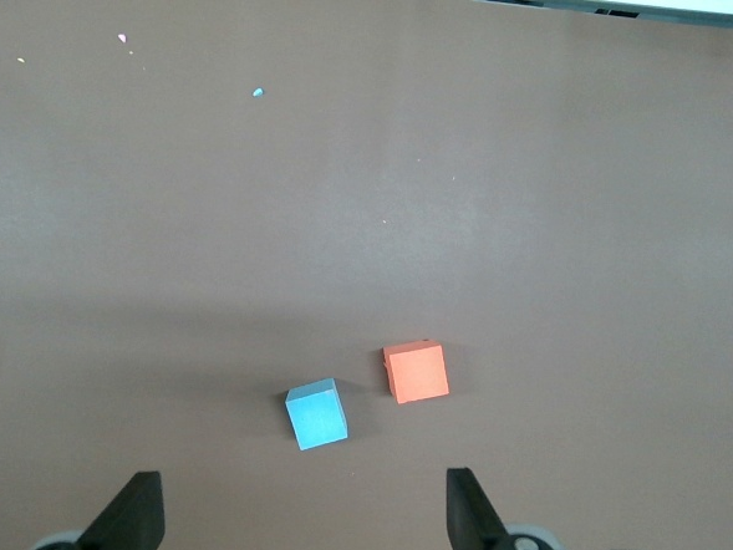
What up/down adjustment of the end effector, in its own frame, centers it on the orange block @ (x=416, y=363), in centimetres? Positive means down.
+5.9

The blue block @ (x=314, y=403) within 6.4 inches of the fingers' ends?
no

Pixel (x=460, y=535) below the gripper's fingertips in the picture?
yes

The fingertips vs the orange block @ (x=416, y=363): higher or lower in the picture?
lower

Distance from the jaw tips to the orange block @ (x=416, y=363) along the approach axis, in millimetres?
389

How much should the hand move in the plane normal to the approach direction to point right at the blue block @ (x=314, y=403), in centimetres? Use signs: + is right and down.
(-1.3, +10.6)

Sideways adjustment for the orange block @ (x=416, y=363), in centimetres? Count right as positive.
+10.5

